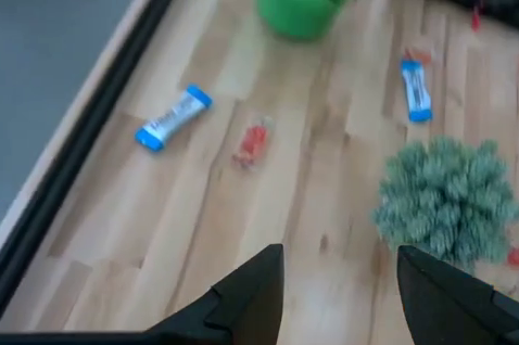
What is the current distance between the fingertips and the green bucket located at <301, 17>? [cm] 42.1 centimetres
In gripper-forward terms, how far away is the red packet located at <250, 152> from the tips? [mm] 321 millimetres
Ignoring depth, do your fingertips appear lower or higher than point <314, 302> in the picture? higher
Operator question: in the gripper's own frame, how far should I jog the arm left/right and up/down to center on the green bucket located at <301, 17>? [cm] 2.3 centimetres to the left; 12.0 centimetres up
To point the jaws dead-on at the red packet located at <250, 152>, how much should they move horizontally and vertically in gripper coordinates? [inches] 3.3 inches to the left; 1.5 inches down
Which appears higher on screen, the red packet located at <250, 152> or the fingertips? the red packet located at <250, 152>
